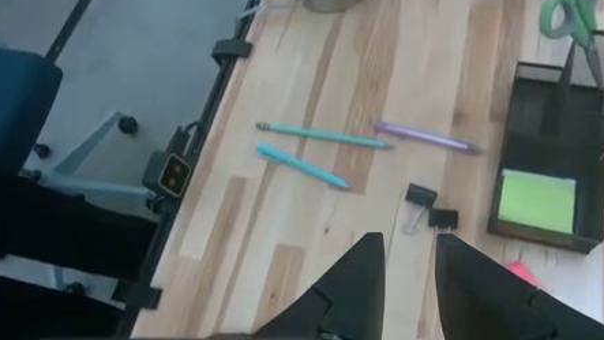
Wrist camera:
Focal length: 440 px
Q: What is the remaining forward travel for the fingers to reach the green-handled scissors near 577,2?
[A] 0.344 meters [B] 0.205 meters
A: [A]
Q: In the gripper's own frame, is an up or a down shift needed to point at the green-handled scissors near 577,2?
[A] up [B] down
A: [A]
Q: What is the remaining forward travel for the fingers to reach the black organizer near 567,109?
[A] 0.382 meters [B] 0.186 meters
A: [A]
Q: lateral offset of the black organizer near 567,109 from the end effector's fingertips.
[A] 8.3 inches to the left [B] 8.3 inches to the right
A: [B]
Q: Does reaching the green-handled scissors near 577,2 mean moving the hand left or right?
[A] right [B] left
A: [A]
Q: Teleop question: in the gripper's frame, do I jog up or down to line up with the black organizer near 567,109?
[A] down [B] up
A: [A]
